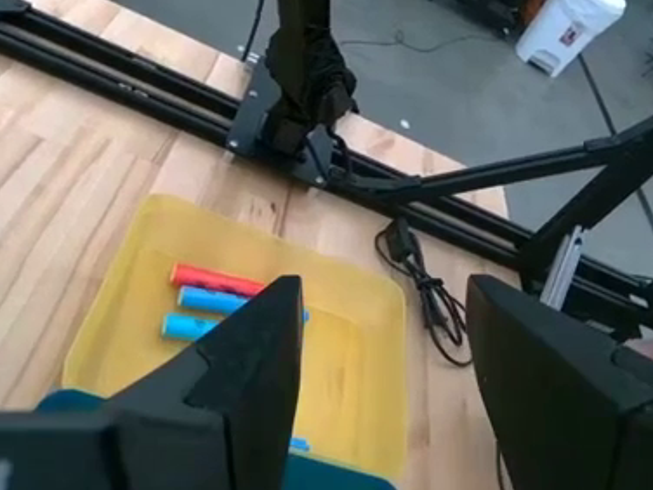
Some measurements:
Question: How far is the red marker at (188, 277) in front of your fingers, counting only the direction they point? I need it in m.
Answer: 0.353 m

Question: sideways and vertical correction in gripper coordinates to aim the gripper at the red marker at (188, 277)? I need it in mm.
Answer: 145 mm left and 175 mm down

